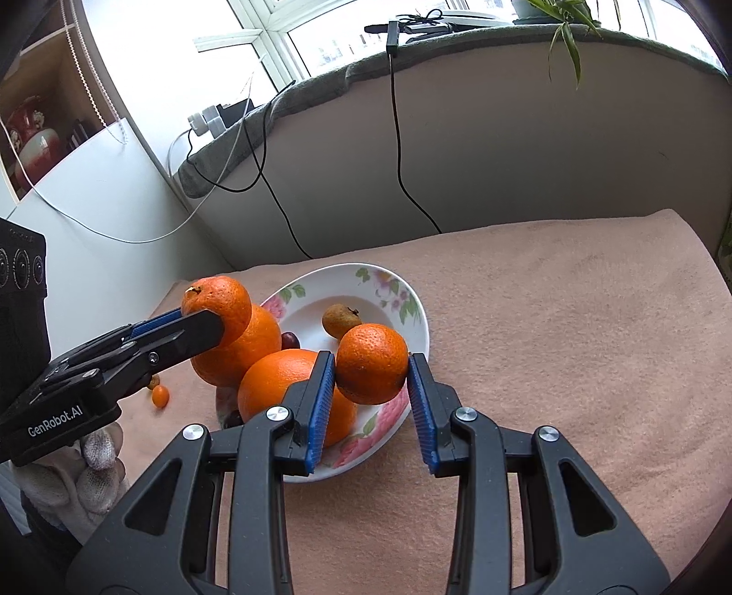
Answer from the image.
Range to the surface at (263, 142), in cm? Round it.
37 centimeters
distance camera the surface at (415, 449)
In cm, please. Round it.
15 centimeters
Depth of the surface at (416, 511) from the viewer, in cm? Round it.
12 centimeters
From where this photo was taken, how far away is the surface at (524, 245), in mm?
217 millimeters
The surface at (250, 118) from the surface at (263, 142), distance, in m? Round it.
0.05 meters
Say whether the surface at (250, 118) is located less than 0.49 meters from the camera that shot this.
yes
